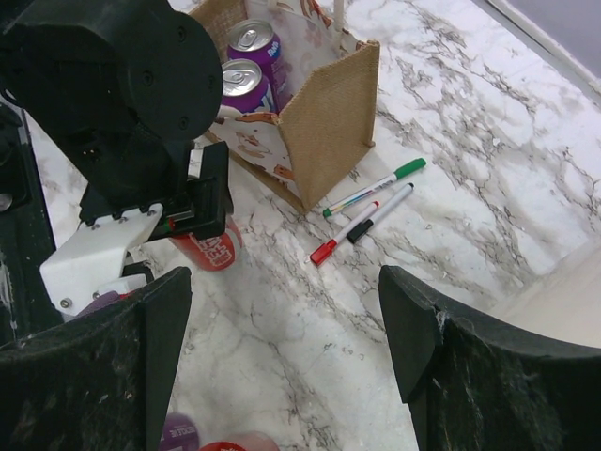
[request] If I'm looking through this camera, how far away is the spot at [193, 61]?
Options: 32 inches | 3 inches | 15 inches | 7 inches
[reply] 7 inches
[request] How far does the spot at [534, 189] lie from the point of view of this shot?
Options: 37 inches | 17 inches
[reply] 17 inches
[request] Along the viewing direction, how far away is the spot at [100, 392]?
Options: 3 inches | 2 inches | 6 inches
[reply] 3 inches
